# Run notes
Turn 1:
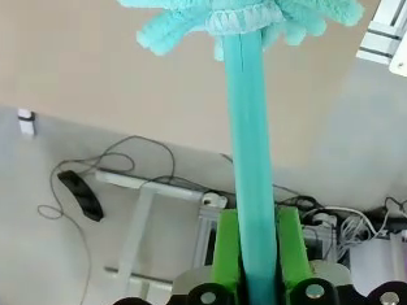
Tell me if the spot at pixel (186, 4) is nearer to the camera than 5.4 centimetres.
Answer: No
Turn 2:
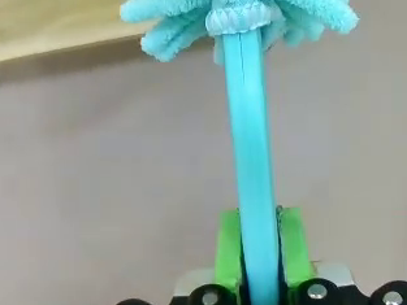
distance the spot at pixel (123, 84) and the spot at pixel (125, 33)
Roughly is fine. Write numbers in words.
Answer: Seventeen centimetres
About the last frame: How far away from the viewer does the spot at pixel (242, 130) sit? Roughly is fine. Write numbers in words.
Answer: Eleven centimetres
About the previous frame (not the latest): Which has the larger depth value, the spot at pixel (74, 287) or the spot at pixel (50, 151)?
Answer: The spot at pixel (74, 287)
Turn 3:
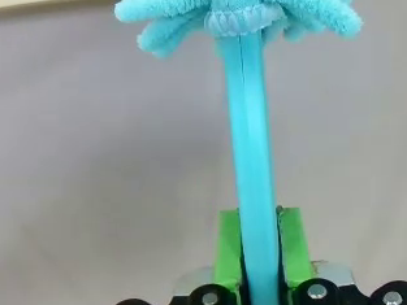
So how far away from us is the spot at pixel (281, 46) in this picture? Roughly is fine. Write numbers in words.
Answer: Fifty-two centimetres
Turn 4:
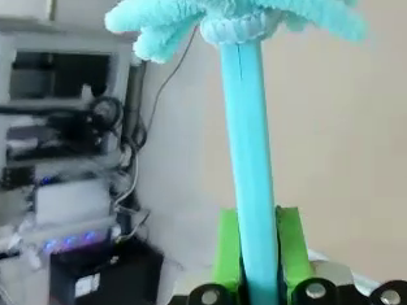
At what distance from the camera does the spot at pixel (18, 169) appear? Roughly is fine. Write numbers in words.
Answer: One hundred ninety centimetres
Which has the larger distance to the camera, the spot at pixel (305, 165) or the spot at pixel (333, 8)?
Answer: The spot at pixel (305, 165)
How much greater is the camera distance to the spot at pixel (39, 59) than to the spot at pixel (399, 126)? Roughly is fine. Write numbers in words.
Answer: One hundred fifty-seven centimetres
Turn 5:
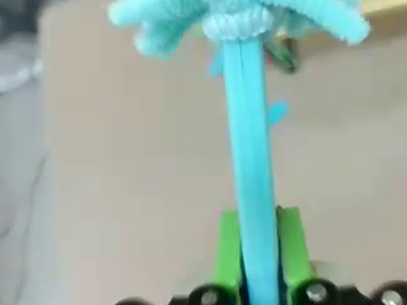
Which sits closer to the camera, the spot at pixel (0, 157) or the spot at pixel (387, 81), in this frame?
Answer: The spot at pixel (387, 81)
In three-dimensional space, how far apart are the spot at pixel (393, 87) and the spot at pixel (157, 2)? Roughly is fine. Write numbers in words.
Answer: Forty-nine centimetres
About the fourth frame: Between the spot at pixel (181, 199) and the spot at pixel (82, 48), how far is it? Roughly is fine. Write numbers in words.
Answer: Seventy-nine centimetres
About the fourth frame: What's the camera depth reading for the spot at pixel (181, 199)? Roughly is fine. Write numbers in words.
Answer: Two hundred eight centimetres
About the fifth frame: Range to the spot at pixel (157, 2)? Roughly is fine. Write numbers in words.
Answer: Ten centimetres
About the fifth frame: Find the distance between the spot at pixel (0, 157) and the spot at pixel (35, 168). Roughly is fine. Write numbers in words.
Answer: Twenty-two centimetres
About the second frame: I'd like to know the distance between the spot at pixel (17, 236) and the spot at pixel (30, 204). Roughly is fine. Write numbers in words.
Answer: Five centimetres
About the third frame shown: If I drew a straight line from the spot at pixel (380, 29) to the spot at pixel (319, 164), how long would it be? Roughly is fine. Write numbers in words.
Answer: Eighteen centimetres
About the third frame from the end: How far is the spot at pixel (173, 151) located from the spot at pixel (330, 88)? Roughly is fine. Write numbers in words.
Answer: Nineteen centimetres
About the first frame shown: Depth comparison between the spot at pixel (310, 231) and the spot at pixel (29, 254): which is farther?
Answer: The spot at pixel (29, 254)
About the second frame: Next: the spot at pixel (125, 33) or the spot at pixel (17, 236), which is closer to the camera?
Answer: The spot at pixel (125, 33)
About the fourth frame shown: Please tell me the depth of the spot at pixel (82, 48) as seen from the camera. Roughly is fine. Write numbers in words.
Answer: One hundred ninety-nine centimetres
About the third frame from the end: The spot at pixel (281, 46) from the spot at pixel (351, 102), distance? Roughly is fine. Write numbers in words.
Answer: Eleven centimetres
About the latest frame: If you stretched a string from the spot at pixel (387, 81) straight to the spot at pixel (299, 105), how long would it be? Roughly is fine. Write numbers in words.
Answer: Eleven centimetres
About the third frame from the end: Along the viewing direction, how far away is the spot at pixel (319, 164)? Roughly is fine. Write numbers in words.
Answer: Fifty-four centimetres
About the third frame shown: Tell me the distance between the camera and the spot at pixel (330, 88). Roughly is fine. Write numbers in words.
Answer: Fifty-three centimetres
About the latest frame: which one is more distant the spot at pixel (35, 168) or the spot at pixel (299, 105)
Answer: The spot at pixel (35, 168)
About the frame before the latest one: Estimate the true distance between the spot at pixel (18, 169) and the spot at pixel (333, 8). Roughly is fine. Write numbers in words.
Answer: One hundred ninety-eight centimetres
